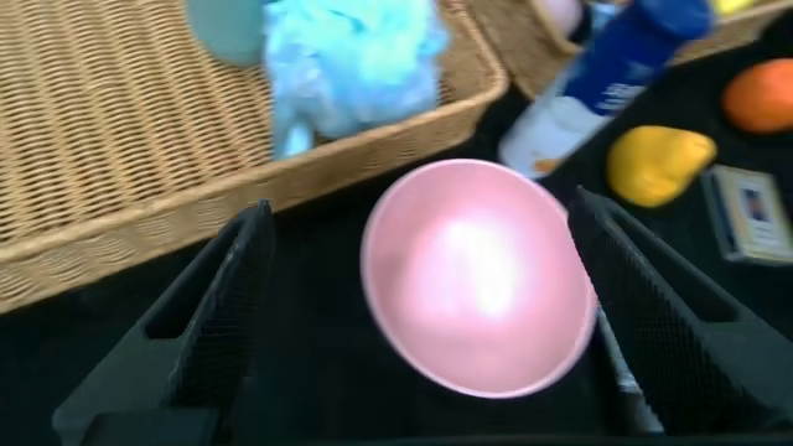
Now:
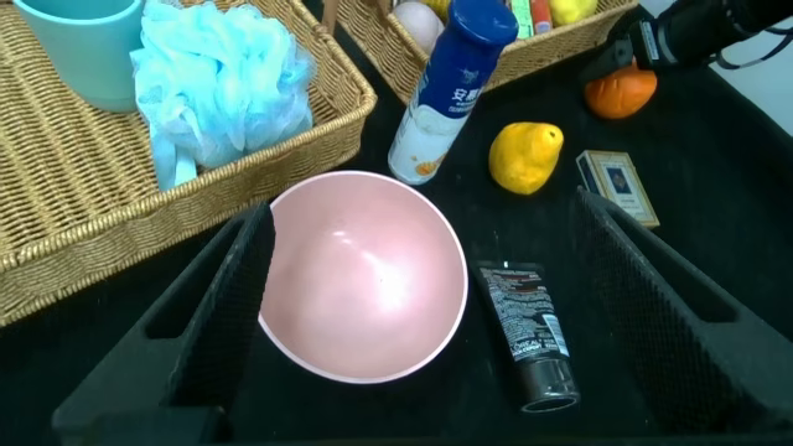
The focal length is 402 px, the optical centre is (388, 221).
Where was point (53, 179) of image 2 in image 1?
[172, 128]
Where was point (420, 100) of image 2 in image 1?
[566, 91]
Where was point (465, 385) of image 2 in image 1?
[560, 406]
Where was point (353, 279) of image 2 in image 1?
[456, 274]
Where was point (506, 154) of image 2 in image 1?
[636, 160]
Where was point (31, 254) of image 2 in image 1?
[159, 206]
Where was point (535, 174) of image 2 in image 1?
[664, 186]
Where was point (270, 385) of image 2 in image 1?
[362, 371]
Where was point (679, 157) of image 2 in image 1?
out of view
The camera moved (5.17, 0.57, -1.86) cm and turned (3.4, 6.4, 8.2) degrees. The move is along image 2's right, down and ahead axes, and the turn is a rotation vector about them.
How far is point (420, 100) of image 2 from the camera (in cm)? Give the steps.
In image 1: (566, 91)
Lens distortion: small
Without the rotation = (566, 91) rotated by (-3.4, -6.4, -8.2) degrees = (495, 102)
Disparity in x = 495 − 420 = 75 px
Pixels from centre = 495 − 388 = 107 px
Depth = (focal length × move right − pixels from centre × move ahead) / disparity = (402 × 5.17 − 107 × (-1.86)) / 75 = (2078.34 − (-199.02)) / 75 = 2277.36 / 75 = 30.4 cm
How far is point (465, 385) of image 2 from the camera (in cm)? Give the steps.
In image 1: (560, 406)
Lens distortion: small
Without the rotation = (560, 406) rotated by (-3.4, -6.4, -8.2) degrees = (538, 404)
Disparity in x = 538 − 465 = 73 px
Pixels from centre = 538 − 388 = 150 px
Depth = (focal length × move right − pixels from centre × move ahead) / disparity = (402 × 5.17 − 150 × (-1.86)) / 73 = (2078.34 − (-279)) / 73 = 2357.34 / 73 = 32.3 cm
